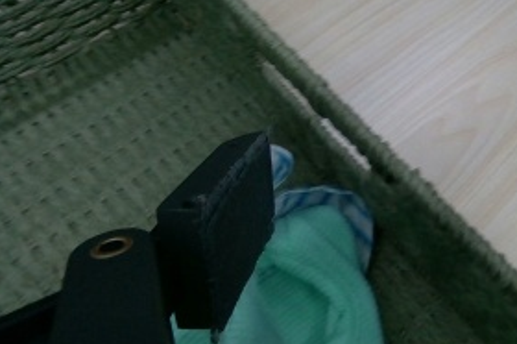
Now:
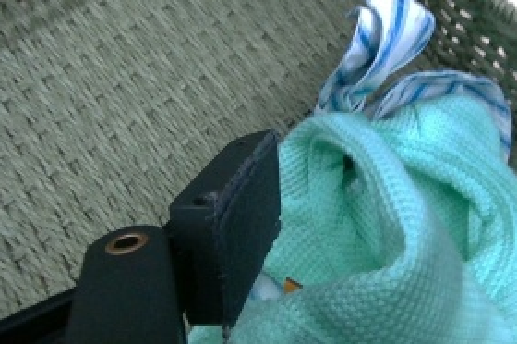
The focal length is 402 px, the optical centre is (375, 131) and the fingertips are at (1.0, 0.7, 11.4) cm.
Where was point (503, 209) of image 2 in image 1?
[351, 306]
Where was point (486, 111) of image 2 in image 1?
[346, 220]
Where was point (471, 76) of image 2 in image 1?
[336, 190]
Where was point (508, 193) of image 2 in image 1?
[354, 292]
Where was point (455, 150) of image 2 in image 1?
[315, 257]
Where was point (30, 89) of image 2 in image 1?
out of view
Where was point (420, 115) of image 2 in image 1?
[289, 227]
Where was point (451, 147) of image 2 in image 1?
[312, 254]
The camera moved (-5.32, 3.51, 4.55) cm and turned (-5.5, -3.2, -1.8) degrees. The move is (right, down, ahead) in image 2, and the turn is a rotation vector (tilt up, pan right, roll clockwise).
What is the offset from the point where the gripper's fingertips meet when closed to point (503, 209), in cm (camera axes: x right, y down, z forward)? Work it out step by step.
Same point in image 1: (351, 306)
Lens distortion: small
Without the rotation = (351, 306) rotated by (5.5, 3.2, 1.8) degrees = (369, 261)
Shift in x = 369 - 503 = -134 px
Pixels from centre = 369 - 375 = -6 px
Depth = (focal length * move right - pixels from centre * move ahead) / shift = (402 * (-5.32) - (-6) * 4.55) / (-134) = (-2138.64 - (-27.3)) / (-134) = -2111.34 / (-134) = 15.8 cm
Right of the camera = (x - centre x) * depth / focal length = (503 - 375) * 15.8 / 402 = 5.0 cm
Down from the camera = (y - centre y) * depth / focal length = (209 - 131) * 15.8 / 402 = 3.1 cm
From the fingertips = (right, down, depth) - fingertips = (5.0, 3.1, 15.8) - (1.0, 0.7, 11.4) = (4.0, 2.4, 4.4) cm
Is that point where the fingertips would close? no
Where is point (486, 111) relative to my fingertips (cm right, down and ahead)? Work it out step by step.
Same point in image 1: (346, 220)
Lens distortion: small
Without the rotation = (346, 220) rotated by (5.5, 3.2, 1.8) degrees = (367, 179)
Shift in x = 367 - 486 = -119 px
Pixels from centre = 367 - 375 = -8 px
Depth = (focal length * move right - pixels from centre * move ahead) / shift = (402 * (-5.32) - (-8) * 4.55) / (-119) = (-2138.64 - (-36.4)) / (-119) = -2102.24 / (-119) = 17.7 cm
Right of the camera = (x - centre x) * depth / focal length = (486 - 375) * 17.7 / 402 = 4.9 cm
Down from the camera = (y - centre y) * depth / focal length = (111 - 131) * 17.7 / 402 = -0.9 cm
From the fingertips = (right, down, depth) - fingertips = (4.9, -0.9, 17.7) - (1.0, 0.7, 11.4) = (3.9, -1.6, 6.3) cm
Is that point where the fingertips would close? no
